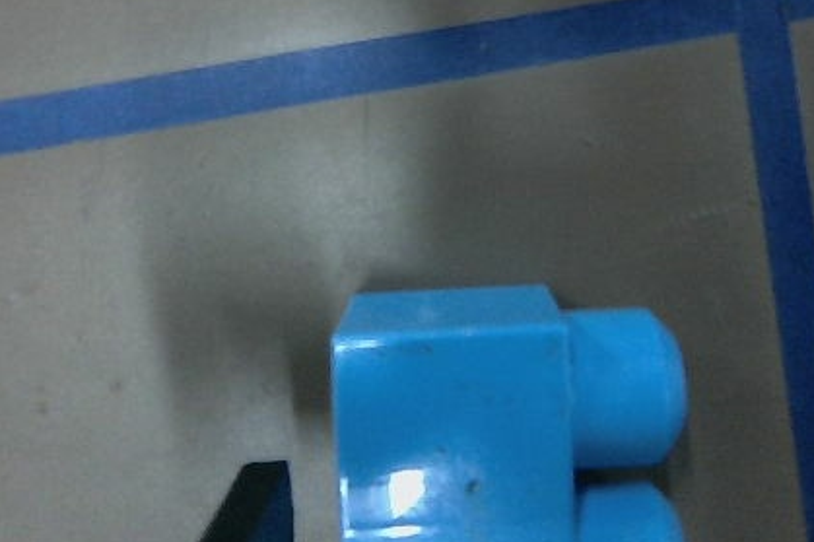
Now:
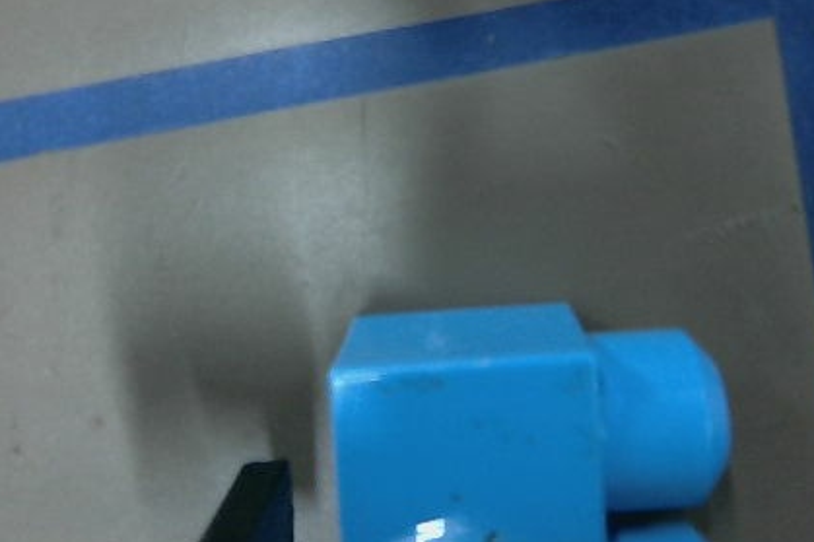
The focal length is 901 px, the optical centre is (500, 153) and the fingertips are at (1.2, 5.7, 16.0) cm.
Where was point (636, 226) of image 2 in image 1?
[609, 217]
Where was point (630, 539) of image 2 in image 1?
[596, 494]
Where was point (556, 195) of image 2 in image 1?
[538, 188]
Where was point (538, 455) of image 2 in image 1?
[515, 414]
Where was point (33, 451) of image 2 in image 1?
[58, 411]
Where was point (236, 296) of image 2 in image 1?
[247, 273]
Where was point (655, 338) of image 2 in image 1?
[622, 315]
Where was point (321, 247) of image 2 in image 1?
[325, 231]
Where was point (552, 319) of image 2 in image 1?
[531, 298]
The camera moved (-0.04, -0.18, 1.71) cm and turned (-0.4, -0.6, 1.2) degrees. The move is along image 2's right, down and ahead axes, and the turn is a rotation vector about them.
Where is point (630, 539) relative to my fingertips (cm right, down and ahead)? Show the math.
In image 1: (596, 494)
Lens distortion: small
With the camera's turn undone = (596, 494) rotated by (0.4, 0.6, -1.2) degrees = (612, 485)
Disparity in y = 485 - 539 = -54 px
Pixels from centre = 485 - 153 = 332 px
Depth = (focal length * move down - pixels from centre * move ahead) / disparity = (901 * (-0.18) - 332 * 1.71) / (-54) = (-162.18 - 567.72) / (-54) = -729.9 / (-54) = 13.5 cm
Right of the camera = (x - centre x) * depth / focal length = (630 - 500) * 13.5 / 901 = 1.9 cm
Down from the camera = (y - centre y) * depth / focal length = (539 - 153) * 13.5 / 901 = 5.8 cm
Offset = (right, down, depth) - fingertips = (1.9, 5.8, 13.5) - (1.2, 5.7, 16.0) = (0.7, 0.1, -2.5) cm
Is that point where the fingertips would close? maybe
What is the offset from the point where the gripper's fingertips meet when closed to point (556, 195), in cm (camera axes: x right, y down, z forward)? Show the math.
In image 1: (538, 188)
Lens distortion: small
With the camera's turn undone = (538, 188) rotated by (0.4, 0.6, -1.2) degrees = (548, 181)
Disparity in y = 181 - 195 = -14 px
Pixels from centre = 181 - 153 = 28 px
Depth = (focal length * move down - pixels from centre * move ahead) / disparity = (901 * (-0.18) - 28 * 1.71) / (-14) = (-162.18 - 47.88) / (-14) = -210.06 / (-14) = 15.0 cm
Right of the camera = (x - centre x) * depth / focal length = (556 - 500) * 15.0 / 901 = 0.9 cm
Down from the camera = (y - centre y) * depth / focal length = (195 - 153) * 15.0 / 901 = 0.7 cm
Offset = (right, down, depth) - fingertips = (0.9, 0.7, 15.0) - (1.2, 5.7, 16.0) = (-0.3, -5.0, -1.0) cm
Is that point where the fingertips would close? no
